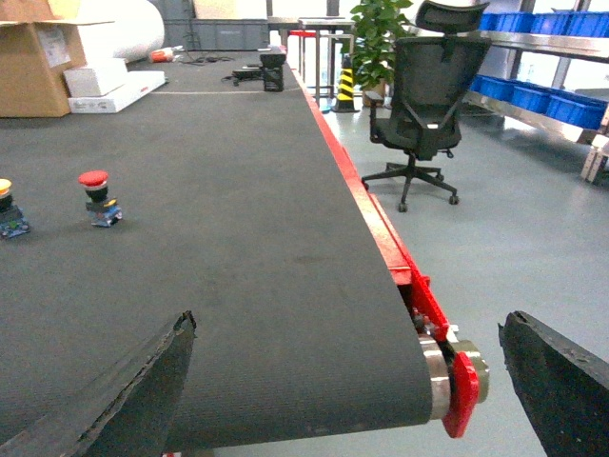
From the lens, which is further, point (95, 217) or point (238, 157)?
point (238, 157)

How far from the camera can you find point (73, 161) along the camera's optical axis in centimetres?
82.9

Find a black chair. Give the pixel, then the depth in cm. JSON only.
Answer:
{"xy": [423, 90], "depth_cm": 209.0}

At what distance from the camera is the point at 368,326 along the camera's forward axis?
0.40 meters

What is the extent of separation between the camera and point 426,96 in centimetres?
211.8

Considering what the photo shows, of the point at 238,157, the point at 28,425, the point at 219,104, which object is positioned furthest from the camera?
the point at 219,104

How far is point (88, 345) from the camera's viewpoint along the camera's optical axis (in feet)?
1.24

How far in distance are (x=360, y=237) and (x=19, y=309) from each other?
424mm

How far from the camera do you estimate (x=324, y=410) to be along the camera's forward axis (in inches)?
13.94

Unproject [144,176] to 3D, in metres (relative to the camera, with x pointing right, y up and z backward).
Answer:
(-0.332, 0.121, -0.757)

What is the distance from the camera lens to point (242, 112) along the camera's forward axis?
1187 mm

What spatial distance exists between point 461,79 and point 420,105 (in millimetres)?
247

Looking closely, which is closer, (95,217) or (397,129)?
(95,217)

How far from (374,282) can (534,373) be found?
0.38 meters

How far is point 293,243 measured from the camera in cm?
54.3

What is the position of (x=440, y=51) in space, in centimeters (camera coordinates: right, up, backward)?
(65.4, 94.4, -192.7)

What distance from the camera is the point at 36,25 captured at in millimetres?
1029

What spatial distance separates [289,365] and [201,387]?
0.08 m
